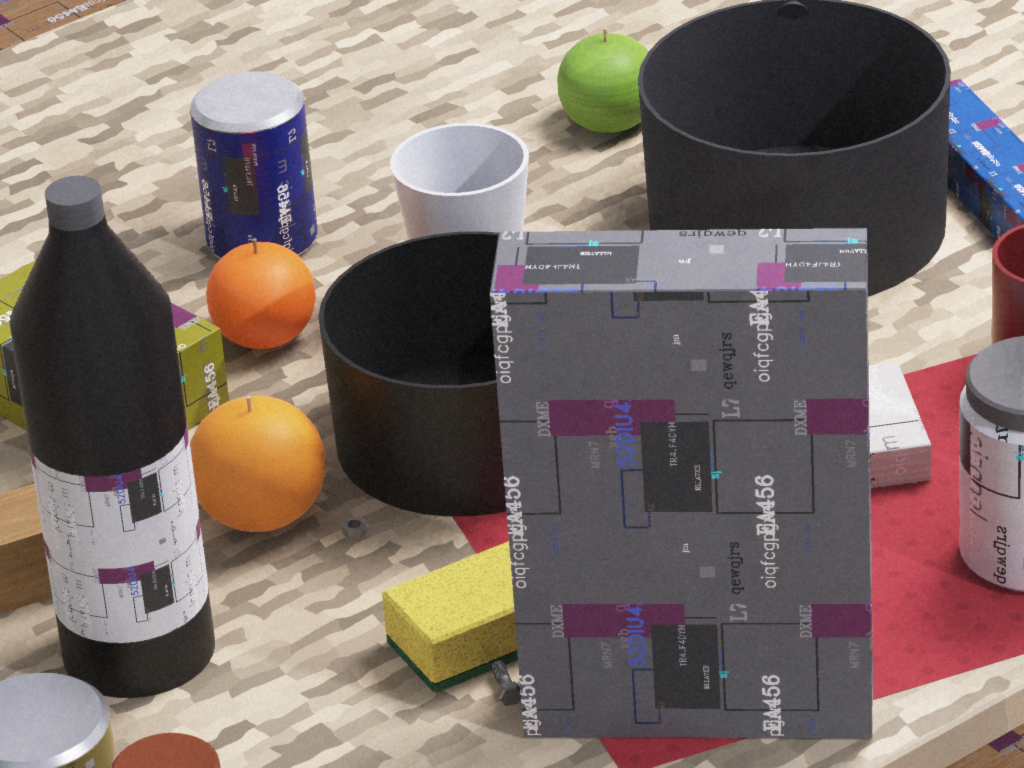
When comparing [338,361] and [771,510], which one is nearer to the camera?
[771,510]

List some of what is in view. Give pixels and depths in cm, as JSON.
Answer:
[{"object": "pot", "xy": [801, 106], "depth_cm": 271.6}, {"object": "bottle", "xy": [111, 456], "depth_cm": 219.9}]

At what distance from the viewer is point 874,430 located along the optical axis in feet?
7.926

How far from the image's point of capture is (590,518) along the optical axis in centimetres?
215.2

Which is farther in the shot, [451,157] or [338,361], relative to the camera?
[451,157]

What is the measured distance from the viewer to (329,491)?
2446 mm

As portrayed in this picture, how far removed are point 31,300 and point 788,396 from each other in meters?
0.411

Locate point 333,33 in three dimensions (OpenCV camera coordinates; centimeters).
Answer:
(-12.8, -25.1, 290.7)

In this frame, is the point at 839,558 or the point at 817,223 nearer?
the point at 839,558

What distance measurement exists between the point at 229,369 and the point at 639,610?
1.539 feet

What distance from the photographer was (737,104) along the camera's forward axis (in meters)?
2.709

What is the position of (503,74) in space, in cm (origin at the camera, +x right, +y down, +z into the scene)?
(-0.6, -21.7, 284.5)

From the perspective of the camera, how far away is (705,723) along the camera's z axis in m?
2.226

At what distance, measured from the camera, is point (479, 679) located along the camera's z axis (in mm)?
2288

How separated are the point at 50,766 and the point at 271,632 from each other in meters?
0.188

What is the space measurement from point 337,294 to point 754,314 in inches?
17.91

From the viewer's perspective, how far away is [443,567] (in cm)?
231.4

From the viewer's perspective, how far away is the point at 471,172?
259.4 centimetres
